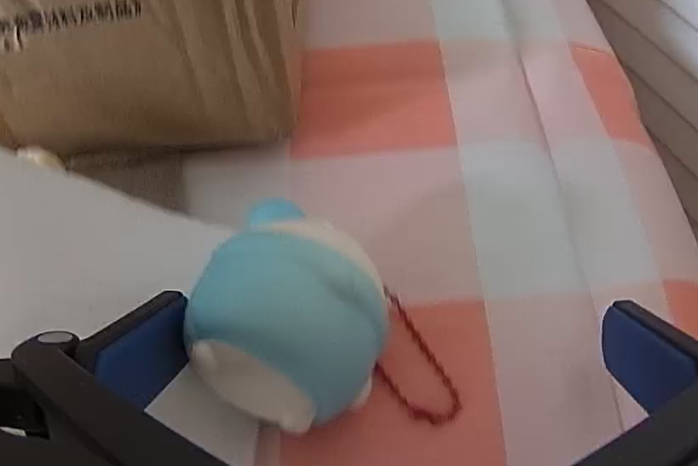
- Let's figure out how wide the small blue plush toy at pixel 286,317 is.
- 42 millimeters
- Which sits in front relative to the camera, the small blue plush toy at pixel 286,317 or the cardboard box at pixel 164,32?
- The small blue plush toy
